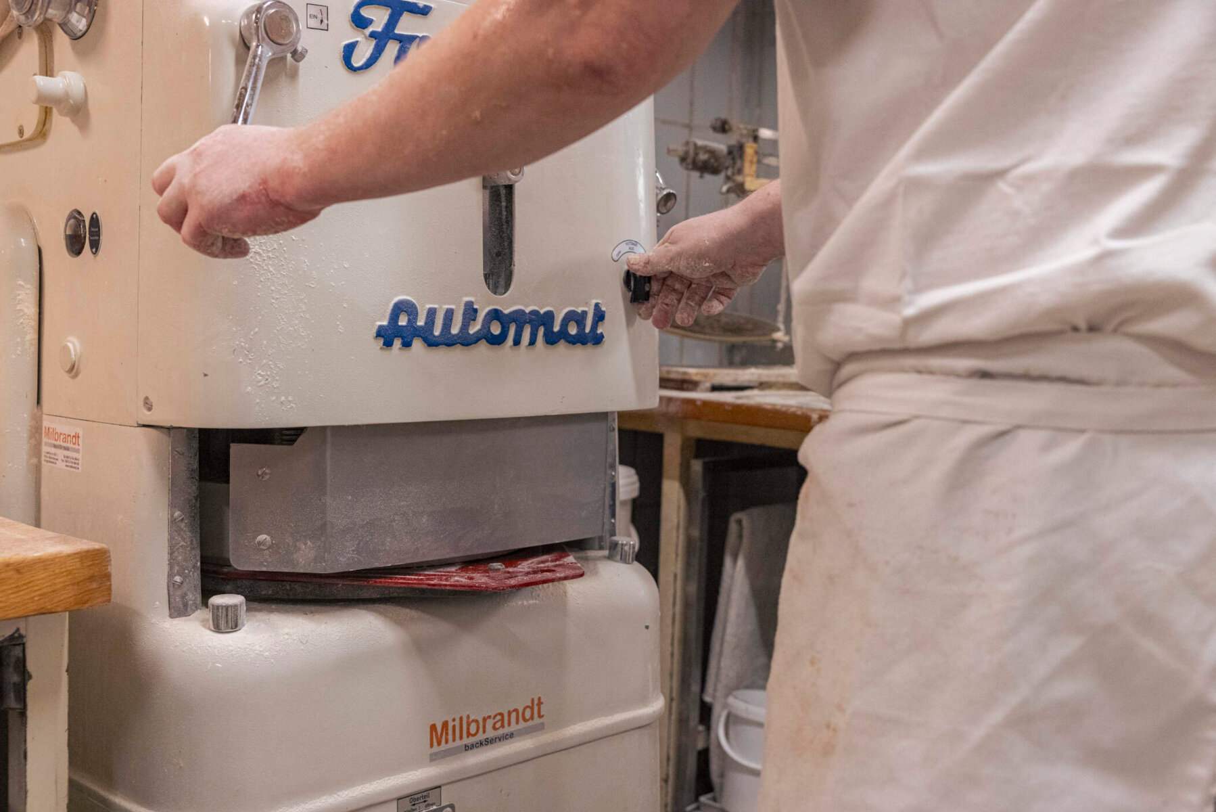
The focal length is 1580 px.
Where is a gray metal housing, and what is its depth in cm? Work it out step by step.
Location: (420, 490)
Opposite edges: (204, 520), (613, 472)
Size in the image = √((613 - 204)² + (520 - 472)²) = 412 px
Physical size ≈ 37.1 cm
Distance from the camera = focal length × physical size / size in the image = 1580 × 37.1 / 412 = 142.3 cm
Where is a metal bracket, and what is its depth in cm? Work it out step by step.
Location: (184, 524)
Opposite edges: (181, 429), (184, 616)
Size in the image = √((184 - 181)² + (616 - 429)²) = 187 px
Physical size ≈ 16.3 cm
Distance from the camera = focal length × physical size / size in the image = 1580 × 16.3 / 187 = 137.7 cm
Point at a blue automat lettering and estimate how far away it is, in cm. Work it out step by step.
Location: (490, 325)
Opposite edges: (376, 325), (602, 325)
Size in the image = 602 - 376 = 226 px
Physical size ≈ 20.6 cm
Distance from the camera = focal length × physical size / size in the image = 1580 × 20.6 / 226 = 144.0 cm
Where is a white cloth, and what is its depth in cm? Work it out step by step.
Location: (746, 612)
Opposite edges: (714, 790), (767, 505)
Size in the image = √((767 - 714)² + (790 - 505)²) = 290 px
Physical size ≈ 43.2 cm
Distance from the camera = focal length × physical size / size in the image = 1580 × 43.2 / 290 = 235.4 cm
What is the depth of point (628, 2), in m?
1.09
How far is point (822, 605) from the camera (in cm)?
115.4
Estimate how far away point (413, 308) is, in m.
1.40
